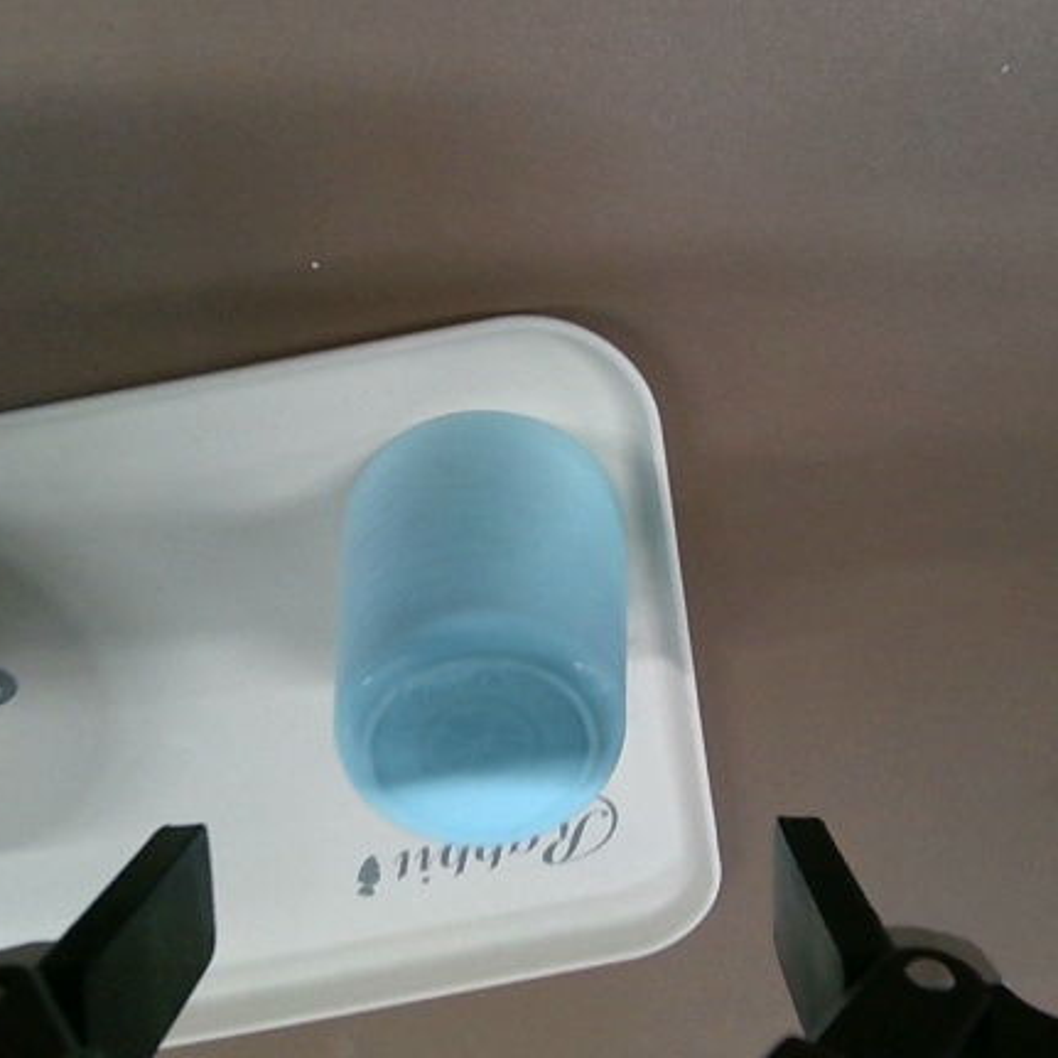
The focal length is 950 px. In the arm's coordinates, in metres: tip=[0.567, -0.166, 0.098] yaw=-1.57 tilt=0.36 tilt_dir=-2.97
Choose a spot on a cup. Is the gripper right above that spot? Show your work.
Cup: pixel (482, 649)
Going straight down, the gripper lands at: (497, 795)
Offset right in the picture ≈ -0.002 m
Offset up in the picture ≈ 0.029 m
Picture right, in the arm's axes = (cos(yaw), sin(yaw)) = (cos(-1.57), sin(-1.57)) = (0.001, -1.000)
Picture up, in the arm's axes = (-sin(yaw), cos(yaw)) = (1.000, 0.001)
Move = offset right × picture right + offset up × picture up = -0.002 × (0.001, -1.000) + 0.029 × (1.000, 0.001) = (0.029, 0.002) m
Goal = tip + move = (0.567, -0.166) + (0.029, 0.002) = (0.596, -0.164) m
Length of the move = √(0.029² + 0.002²) = 0.029 m
Lined up (within 0.02 m)? 0.029 ≥ 0.02, so no
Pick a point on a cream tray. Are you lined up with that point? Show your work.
Cream tray: pixel (131, 590)
Going straight down, the gripper lands at: (497, 795)
Offset right in the picture ≈ -0.098 m
Offset up in the picture ≈ -0.009 m (measured parallel to the ground, though from here the point appears above the landing spot)
Picture right, in the arm's axes = (cos(yaw), sin(yaw)) = (cos(-1.57), sin(-1.57)) = (0.001, -1.000)
Picture up, in the arm's axes = (-sin(yaw), cos(yaw)) = (1.000, 0.001)
Move = offset right × picture right + offset up × picture up = -0.098 × (0.001, -1.000) + (-0.009) × (1.000, 0.001) = (-0.009, 0.098) m
Goal = tip + move = (0.567, -0.166) + (-0.009, 0.098) = (0.558, -0.068) m
Length of the move = √((-0.009)² + 0.098²) = 0.098 m
Lined up (within 0.02 m)? 0.098 ≥ 0.02, so no
